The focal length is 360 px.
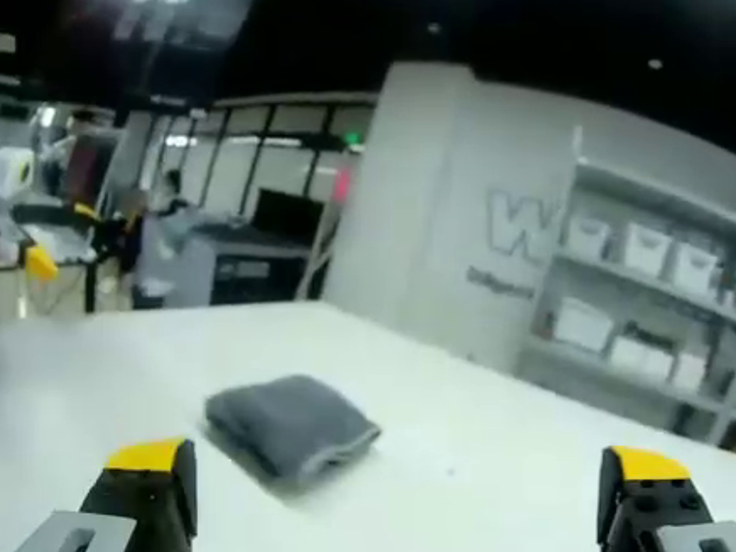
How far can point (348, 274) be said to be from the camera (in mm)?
2984

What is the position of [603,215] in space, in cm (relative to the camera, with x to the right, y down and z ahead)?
(170.9, -46.0, 218.5)

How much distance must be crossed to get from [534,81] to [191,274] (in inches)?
117.43

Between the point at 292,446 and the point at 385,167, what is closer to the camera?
the point at 292,446

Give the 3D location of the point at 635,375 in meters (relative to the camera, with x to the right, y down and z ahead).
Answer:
(1.639, 0.607, 1.694)

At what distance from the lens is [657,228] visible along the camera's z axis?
1967 mm

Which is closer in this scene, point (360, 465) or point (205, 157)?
point (360, 465)

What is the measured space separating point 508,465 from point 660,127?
298.5 centimetres

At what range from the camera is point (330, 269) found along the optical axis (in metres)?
3.04

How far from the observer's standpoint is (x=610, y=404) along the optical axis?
2056 millimetres

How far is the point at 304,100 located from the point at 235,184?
1.46 m

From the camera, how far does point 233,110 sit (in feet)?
15.06

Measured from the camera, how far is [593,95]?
2155mm

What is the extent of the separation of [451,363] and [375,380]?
13.07 inches

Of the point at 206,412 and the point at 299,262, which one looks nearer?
the point at 206,412

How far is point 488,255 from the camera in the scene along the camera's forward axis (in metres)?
2.65

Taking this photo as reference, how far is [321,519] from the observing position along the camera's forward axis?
0.32 meters

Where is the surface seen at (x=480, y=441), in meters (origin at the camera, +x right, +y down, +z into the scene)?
(0.195, 0.291, 0.561)

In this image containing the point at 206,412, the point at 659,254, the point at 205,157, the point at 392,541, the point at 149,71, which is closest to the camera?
the point at 392,541

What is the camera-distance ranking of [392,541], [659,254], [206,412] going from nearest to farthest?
[392,541] < [206,412] < [659,254]

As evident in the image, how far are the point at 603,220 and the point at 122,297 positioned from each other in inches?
142.87

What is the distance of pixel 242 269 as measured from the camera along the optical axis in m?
2.41

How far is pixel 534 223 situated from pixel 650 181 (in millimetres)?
1016
